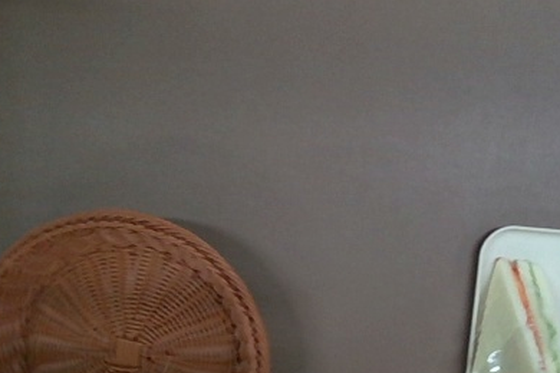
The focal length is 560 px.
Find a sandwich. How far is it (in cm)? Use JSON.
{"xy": [521, 333], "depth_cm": 59.0}
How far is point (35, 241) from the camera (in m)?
0.516
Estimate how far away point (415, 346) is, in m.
0.592
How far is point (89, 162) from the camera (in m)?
0.566
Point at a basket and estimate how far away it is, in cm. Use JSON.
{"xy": [118, 353], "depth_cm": 57.8}
